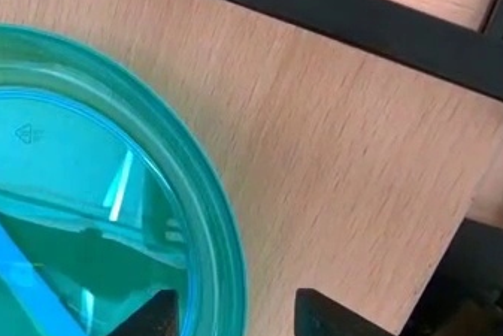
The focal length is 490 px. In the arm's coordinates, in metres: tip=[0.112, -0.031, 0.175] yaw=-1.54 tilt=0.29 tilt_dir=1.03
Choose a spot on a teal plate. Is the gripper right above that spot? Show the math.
Teal plate: pixel (6, 221)
Going straight down, the gripper lands at: (268, 246)
Offset right in the picture ≈ -0.088 m
Offset up in the picture ≈ 0.008 m
Picture right, in the arm's axes = (cos(yaw), sin(yaw)) = (cos(-1.54), sin(-1.54)) = (0.031, -1.000)
Picture up, in the arm's axes = (-sin(yaw), cos(yaw)) = (1.000, 0.031)
Move = offset right * picture right + offset up * picture up = -0.088 * (0.031, -1.000) + 0.008 * (1.000, 0.031) = (0.005, 0.088) m
Target = tip + move = (0.112, -0.031) + (0.005, 0.088) = (0.117, 0.057) m
Length of the move = sqrt(0.005^2 + 0.088^2) = 0.088 m
Lined up (within 0.02 m)? 0.088 >= 0.02, so no
